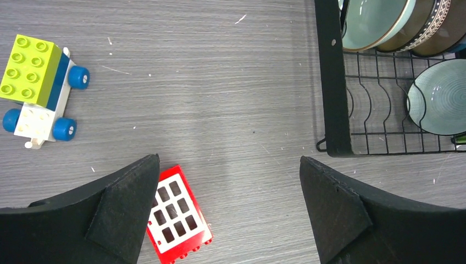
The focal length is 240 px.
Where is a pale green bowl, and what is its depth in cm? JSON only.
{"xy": [440, 82], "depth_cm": 37.3}
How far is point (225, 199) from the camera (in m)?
0.318
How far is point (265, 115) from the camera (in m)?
0.346
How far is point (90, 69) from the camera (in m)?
0.299
